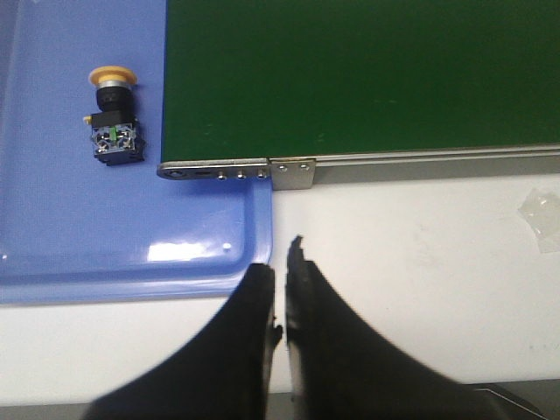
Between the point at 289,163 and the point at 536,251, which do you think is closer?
the point at 289,163

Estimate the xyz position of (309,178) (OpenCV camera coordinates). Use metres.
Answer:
(0.022, -0.010, 0.330)

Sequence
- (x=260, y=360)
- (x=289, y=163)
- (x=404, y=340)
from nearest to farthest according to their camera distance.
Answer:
(x=260, y=360), (x=289, y=163), (x=404, y=340)

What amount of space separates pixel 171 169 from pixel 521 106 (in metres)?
0.250

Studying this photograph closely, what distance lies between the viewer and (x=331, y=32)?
0.327m

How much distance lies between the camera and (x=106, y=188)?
36.2 cm

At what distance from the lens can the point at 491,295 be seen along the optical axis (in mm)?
334

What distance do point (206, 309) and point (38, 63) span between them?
0.896 ft

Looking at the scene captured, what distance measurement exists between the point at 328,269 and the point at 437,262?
0.086 metres

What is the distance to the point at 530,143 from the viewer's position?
300 mm

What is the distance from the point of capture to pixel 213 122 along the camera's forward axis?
1.011 ft

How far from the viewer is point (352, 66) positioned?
319 mm

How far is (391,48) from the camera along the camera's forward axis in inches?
12.66

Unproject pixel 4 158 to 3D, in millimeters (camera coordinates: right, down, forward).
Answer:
(-237, -27, 371)

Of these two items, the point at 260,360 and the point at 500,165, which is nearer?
the point at 260,360

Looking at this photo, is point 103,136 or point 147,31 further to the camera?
point 147,31

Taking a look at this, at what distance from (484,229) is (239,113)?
0.217 m

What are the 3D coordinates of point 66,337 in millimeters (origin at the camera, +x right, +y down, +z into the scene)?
(-163, 111, 328)

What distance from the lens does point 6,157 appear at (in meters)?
0.372

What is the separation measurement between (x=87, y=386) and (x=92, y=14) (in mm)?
327

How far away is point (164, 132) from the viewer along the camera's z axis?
30.8 centimetres

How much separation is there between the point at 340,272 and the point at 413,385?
0.281 meters

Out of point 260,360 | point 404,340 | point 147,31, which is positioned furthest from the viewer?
point 147,31
